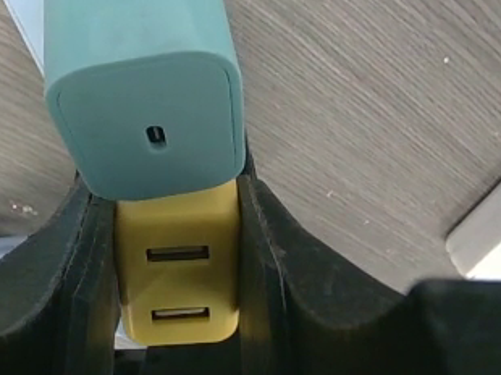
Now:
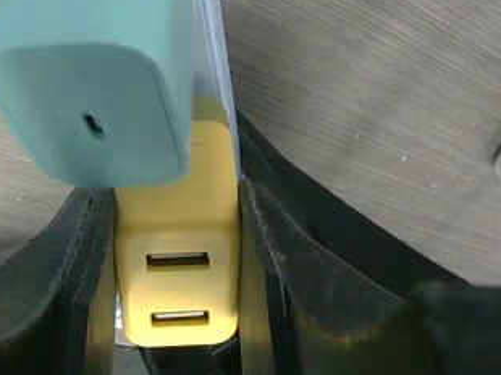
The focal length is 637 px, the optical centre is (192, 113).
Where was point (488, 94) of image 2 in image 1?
[451, 178]
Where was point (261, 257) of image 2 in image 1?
on the gripper
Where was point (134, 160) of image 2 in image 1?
moved
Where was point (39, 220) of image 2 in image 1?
[25, 223]
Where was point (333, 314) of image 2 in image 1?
on the gripper
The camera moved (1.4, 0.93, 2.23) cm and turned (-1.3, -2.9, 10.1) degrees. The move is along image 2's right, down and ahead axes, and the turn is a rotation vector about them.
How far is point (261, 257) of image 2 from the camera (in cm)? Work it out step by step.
Same point in image 1: it moves with the camera, so can't triangulate
Depth ≈ 9.4 cm
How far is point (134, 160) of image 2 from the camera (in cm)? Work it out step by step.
Same point in image 1: it moved, so can't triangulate
Depth ≈ 10.2 cm
